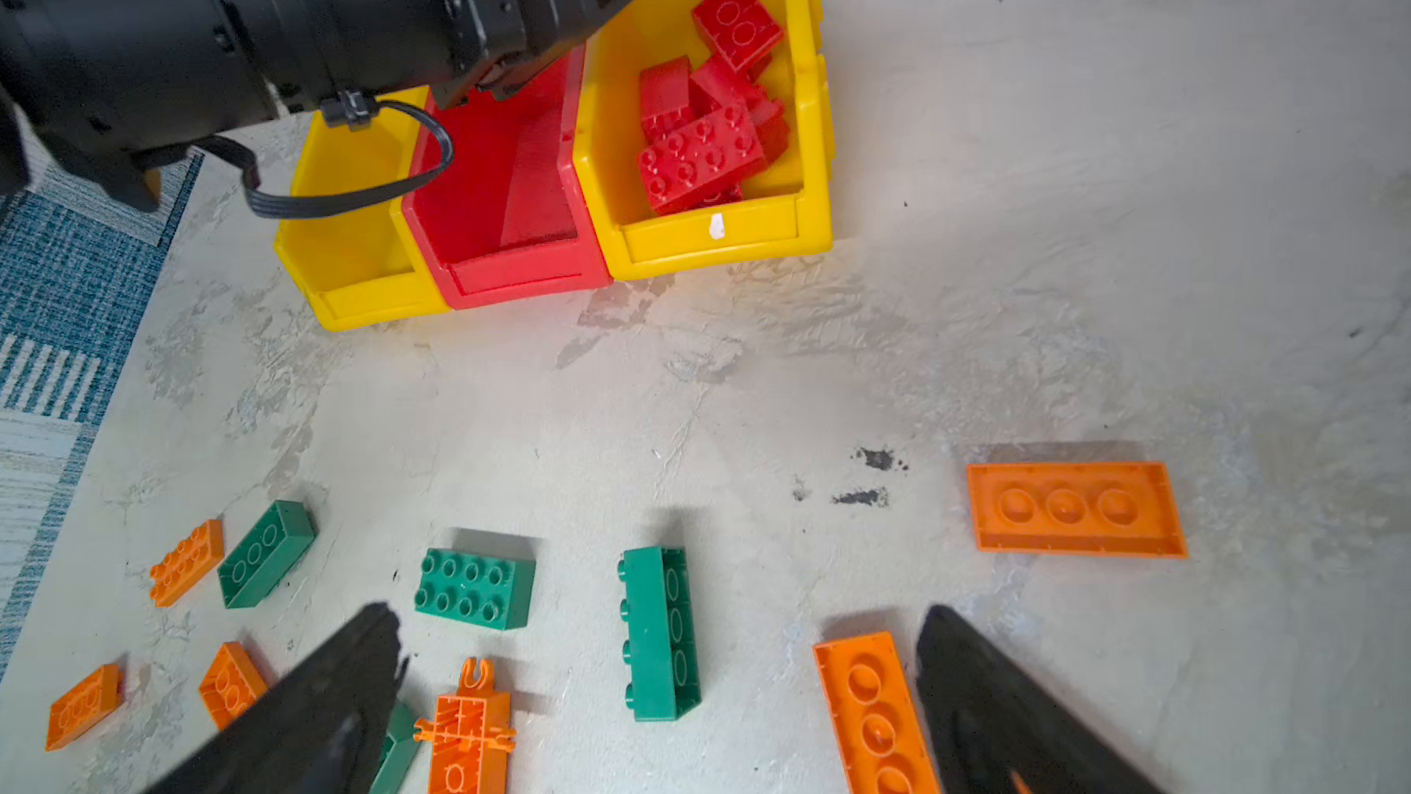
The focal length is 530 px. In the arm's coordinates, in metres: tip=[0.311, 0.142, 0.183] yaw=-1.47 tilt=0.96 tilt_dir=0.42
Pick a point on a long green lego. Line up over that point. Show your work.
Long green lego: at (663, 690)
Where the gripper would land: (807, 619)
Gap right in the image ≈ -0.057 m
Gap up in the image ≈ -0.024 m
Image right, in the arm's axes = (cos(yaw), sin(yaw)) = (cos(-1.47), sin(-1.47)) = (0.101, -0.995)
Image up, in the arm's axes = (-sin(yaw), cos(yaw)) = (0.995, 0.101)
Move = gap right × image right + gap up × image up = -0.057 × (0.101, -0.995) + (-0.024) × (0.995, 0.101) = (-0.030, 0.054) m
New position = tip + move = (0.311, 0.142) + (-0.030, 0.054) = (0.281, 0.196) m
Length of the move = √((-0.030)² + 0.054²) = 0.062 m
Lined up before the move (within 0.02 m)? 0.062 ≥ 0.02, so no
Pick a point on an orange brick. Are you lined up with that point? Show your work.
Orange brick: at (1045, 507)
Where the gripper would land: (807, 619)
Gap right in the image ≈ 0.096 m
Gap up in the image ≈ 0.037 m
Image right, in the arm's axes = (cos(yaw), sin(yaw)) = (cos(-1.47), sin(-1.47)) = (0.101, -0.995)
Image up, in the arm's axes = (-sin(yaw), cos(yaw)) = (0.995, 0.101)
Move = gap right × image right + gap up × image up = 0.096 × (0.101, -0.995) + 0.037 × (0.995, 0.101) = (0.047, -0.092) m
New position = tip + move = (0.311, 0.142) + (0.047, -0.092) = (0.358, 0.050) m
Length of the move = √(0.047² + (-0.092)²) = 0.103 m
Lined up (within 0.02 m)? 0.103 ≥ 0.02, so no
